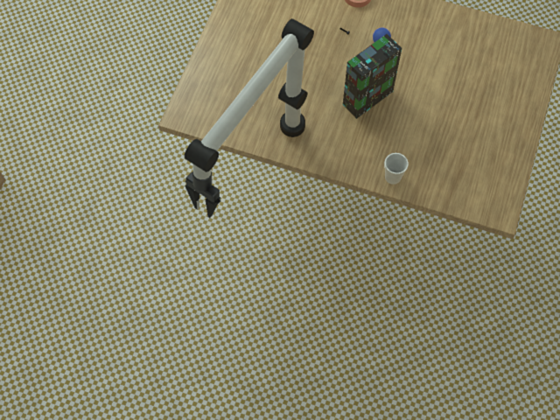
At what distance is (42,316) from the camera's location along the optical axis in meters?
3.23

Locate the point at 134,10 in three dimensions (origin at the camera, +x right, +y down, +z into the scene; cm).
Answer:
(-65.8, -89.9, 382.1)

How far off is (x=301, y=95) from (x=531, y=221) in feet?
4.83

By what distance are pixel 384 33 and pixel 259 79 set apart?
67.0 centimetres

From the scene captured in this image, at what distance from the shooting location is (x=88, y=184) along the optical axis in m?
3.46

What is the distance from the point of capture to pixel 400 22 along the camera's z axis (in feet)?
8.69

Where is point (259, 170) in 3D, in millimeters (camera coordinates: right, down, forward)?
(-85, -164, 3482)

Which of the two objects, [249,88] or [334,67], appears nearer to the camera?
[249,88]

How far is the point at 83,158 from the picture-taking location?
351.2cm

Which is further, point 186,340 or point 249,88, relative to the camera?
point 186,340

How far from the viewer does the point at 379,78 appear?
238.8 cm

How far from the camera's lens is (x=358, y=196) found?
3.43 meters

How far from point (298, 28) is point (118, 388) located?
1643 mm

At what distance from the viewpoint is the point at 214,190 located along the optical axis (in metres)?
2.10

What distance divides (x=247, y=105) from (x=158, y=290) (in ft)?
4.64

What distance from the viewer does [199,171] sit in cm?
202.8

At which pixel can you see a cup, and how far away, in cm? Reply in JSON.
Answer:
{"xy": [395, 167], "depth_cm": 241.6}

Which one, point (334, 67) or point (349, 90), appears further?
point (334, 67)
